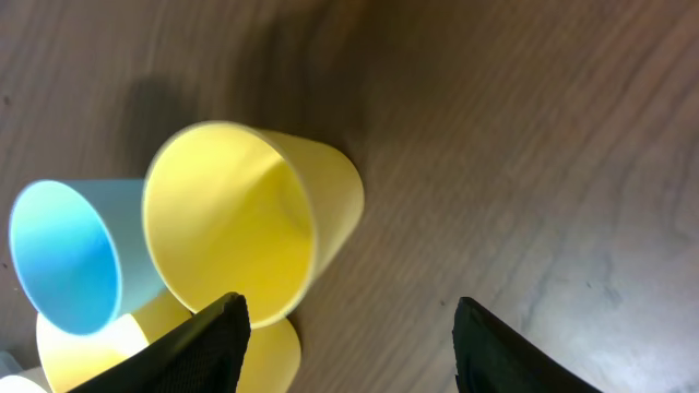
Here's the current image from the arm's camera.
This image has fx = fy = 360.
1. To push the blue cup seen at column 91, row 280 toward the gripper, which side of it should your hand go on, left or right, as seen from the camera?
left
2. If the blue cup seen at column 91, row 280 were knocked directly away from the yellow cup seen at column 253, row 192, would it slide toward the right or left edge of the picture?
left
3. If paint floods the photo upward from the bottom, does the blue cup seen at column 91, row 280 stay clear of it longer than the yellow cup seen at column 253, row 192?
no
